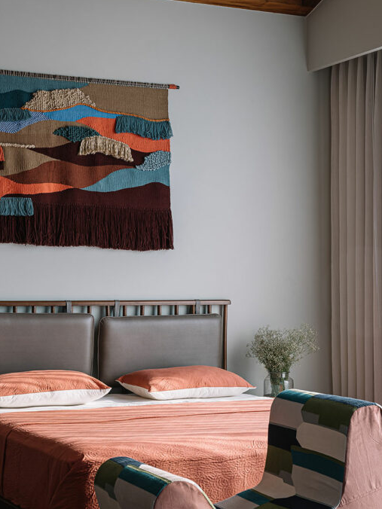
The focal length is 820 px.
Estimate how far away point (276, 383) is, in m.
5.312
